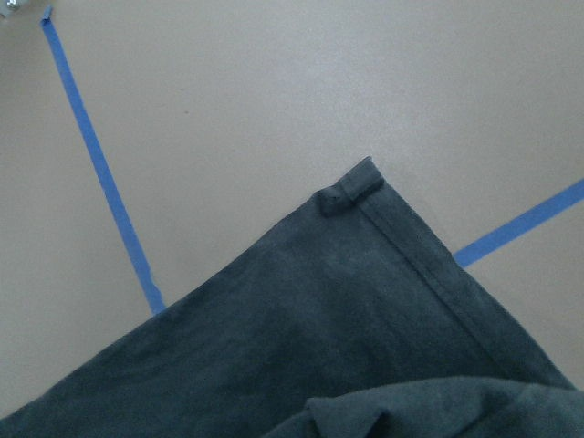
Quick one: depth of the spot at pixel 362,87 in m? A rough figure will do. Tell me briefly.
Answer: Approximately 0.29m.
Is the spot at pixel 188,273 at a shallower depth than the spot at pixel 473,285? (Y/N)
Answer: N
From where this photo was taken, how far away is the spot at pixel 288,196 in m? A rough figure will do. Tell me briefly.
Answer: The depth is 0.27m.
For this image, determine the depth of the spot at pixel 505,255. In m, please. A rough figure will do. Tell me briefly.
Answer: It's about 0.23m away.
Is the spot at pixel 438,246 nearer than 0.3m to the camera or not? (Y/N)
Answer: Y
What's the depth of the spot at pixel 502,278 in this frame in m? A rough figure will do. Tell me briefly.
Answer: Estimated at 0.23m.
